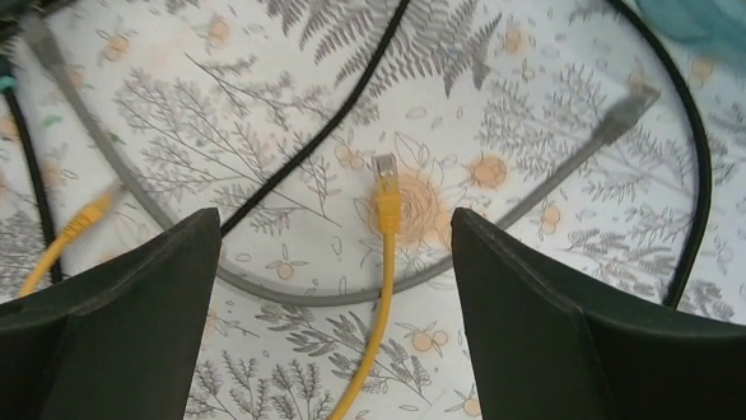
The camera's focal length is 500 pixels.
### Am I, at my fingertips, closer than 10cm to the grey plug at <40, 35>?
No

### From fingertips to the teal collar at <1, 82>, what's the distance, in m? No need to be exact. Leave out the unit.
0.24

